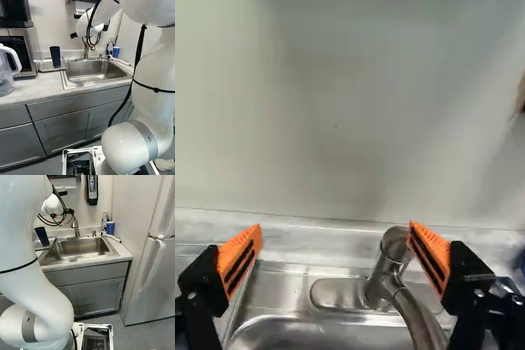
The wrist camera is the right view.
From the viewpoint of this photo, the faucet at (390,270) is 27.1cm away.
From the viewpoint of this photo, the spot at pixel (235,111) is 25.6cm away.
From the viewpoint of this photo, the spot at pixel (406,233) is 24.6cm away.
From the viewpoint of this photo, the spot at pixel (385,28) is 21.4cm away.
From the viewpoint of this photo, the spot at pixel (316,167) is 31.5cm away.
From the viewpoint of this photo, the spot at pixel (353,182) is 33.5cm away.
